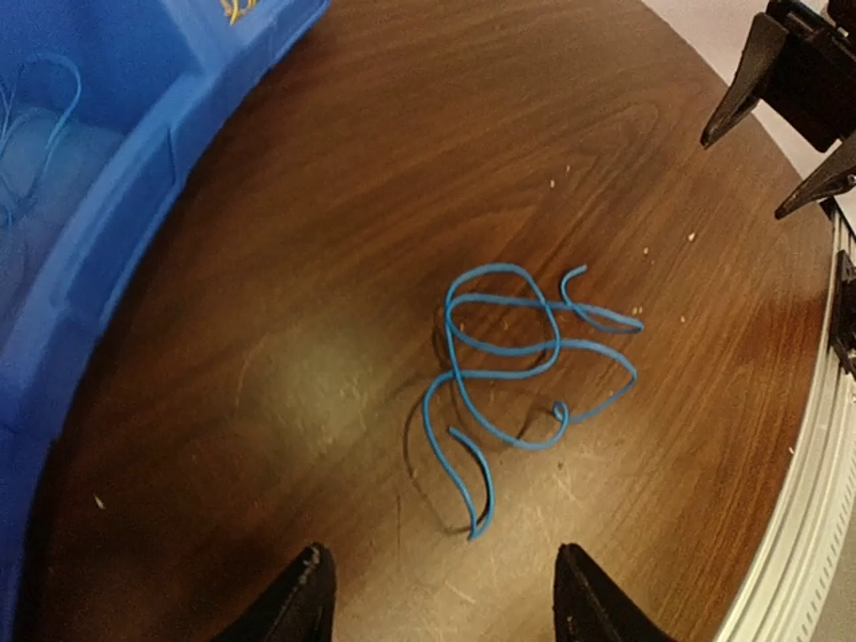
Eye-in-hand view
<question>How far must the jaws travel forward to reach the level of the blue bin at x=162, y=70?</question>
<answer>~10.0 centimeters</answer>
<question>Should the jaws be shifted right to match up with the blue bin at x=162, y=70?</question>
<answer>no</answer>
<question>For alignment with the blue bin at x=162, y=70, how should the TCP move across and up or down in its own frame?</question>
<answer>left 11.1 centimeters, up 12.7 centimeters</answer>
